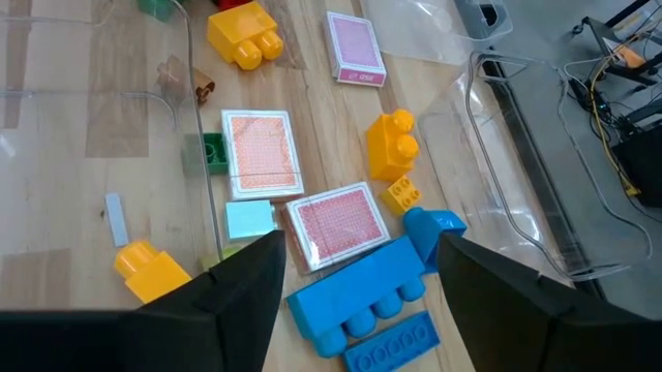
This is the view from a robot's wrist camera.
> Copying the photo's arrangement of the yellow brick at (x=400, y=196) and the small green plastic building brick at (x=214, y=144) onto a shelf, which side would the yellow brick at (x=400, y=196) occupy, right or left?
right
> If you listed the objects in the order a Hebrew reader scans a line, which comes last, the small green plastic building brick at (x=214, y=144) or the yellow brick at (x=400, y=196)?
the small green plastic building brick
